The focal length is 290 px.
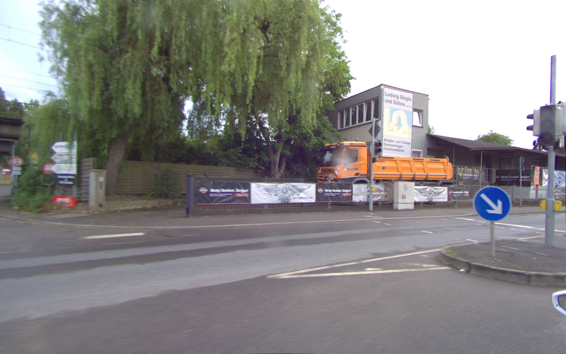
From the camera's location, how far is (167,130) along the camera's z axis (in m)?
18.6

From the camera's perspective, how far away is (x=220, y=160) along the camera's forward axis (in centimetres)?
2004

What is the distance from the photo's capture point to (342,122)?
2565cm

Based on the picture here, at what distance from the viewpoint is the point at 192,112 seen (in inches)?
659

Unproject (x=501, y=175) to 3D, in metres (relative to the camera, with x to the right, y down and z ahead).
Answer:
(18.37, -0.28, 24.67)

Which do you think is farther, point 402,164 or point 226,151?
point 226,151

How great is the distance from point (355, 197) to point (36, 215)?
1335 cm

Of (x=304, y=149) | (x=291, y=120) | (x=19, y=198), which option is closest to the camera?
(x=19, y=198)

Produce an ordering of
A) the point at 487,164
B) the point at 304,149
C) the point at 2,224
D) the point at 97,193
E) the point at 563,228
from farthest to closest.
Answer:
the point at 487,164 → the point at 304,149 → the point at 97,193 → the point at 563,228 → the point at 2,224

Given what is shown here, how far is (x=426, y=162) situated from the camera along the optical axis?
17.6 m

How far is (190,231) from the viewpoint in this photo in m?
7.83

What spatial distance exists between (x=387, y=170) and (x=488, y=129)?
227ft

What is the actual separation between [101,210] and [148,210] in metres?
1.96

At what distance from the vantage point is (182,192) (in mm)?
18360

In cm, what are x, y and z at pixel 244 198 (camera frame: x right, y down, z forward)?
(-159, 70, 1125)

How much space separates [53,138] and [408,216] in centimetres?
1664

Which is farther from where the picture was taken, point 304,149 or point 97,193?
point 304,149

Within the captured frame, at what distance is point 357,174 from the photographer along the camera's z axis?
15.4 metres

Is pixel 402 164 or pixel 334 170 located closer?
pixel 334 170

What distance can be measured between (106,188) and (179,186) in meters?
3.52

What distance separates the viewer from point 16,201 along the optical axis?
51.8 ft

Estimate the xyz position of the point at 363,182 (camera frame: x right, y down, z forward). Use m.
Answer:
(4.26, 0.16, 15.85)

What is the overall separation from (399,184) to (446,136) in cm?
1234
